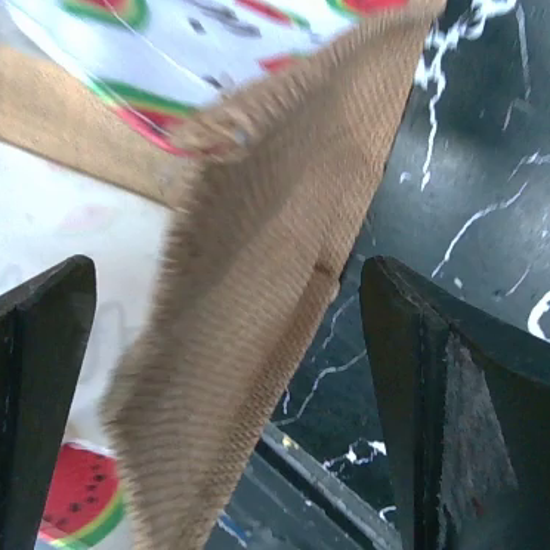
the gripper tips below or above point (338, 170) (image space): Below.
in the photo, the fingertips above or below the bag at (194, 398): Above.
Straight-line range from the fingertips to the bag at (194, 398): 3.3 cm.
